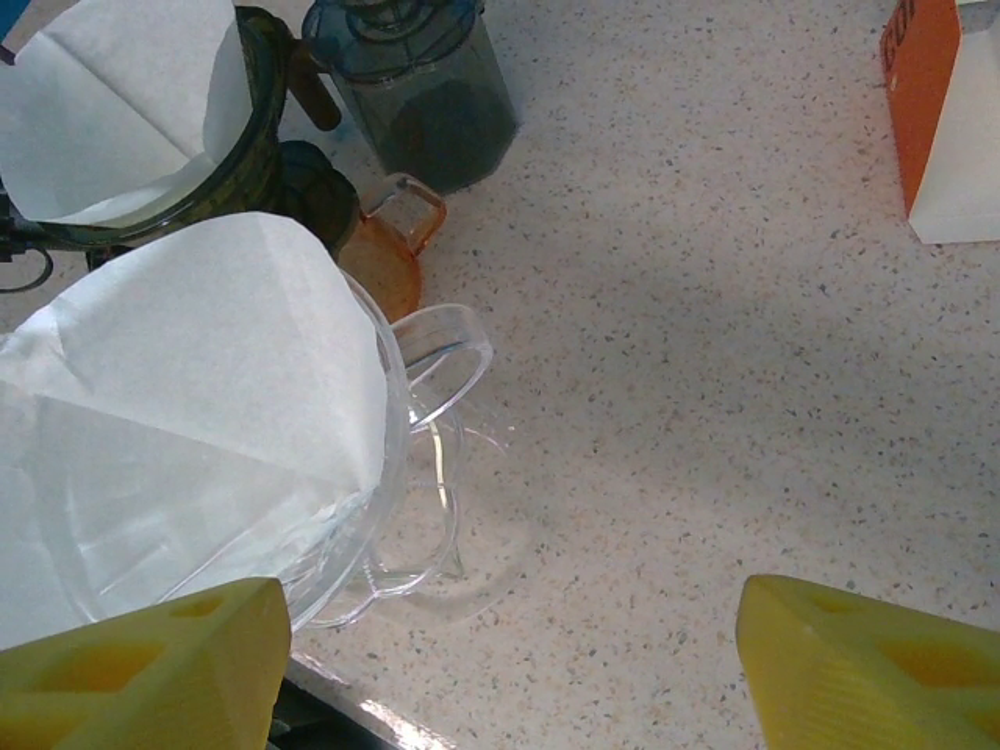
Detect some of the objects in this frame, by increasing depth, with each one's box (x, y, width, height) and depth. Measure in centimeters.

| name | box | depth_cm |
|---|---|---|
| white paper coffee filter | [0, 214, 386, 434] | 16.8 |
| orange and white box | [880, 0, 120, 244] | 26.2 |
| dark transparent container | [303, 0, 213, 194] | 31.2 |

